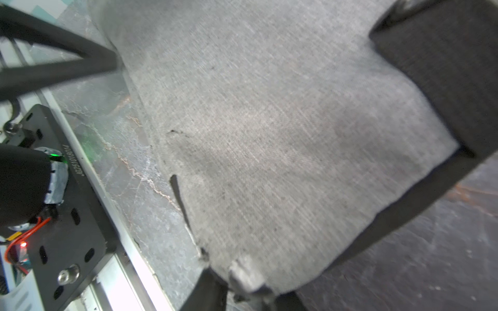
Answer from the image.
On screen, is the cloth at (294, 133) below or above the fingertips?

above

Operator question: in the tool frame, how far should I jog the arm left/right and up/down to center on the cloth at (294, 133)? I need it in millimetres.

right by 23 millimetres, then up by 58 millimetres

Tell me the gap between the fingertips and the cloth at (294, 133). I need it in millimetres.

65 millimetres

